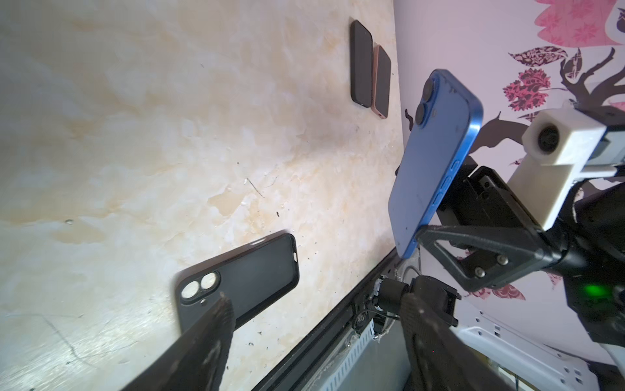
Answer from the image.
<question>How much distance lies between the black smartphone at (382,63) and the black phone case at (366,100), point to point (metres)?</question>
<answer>0.125</answer>
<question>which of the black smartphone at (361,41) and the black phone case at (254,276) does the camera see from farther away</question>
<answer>black smartphone</answer>
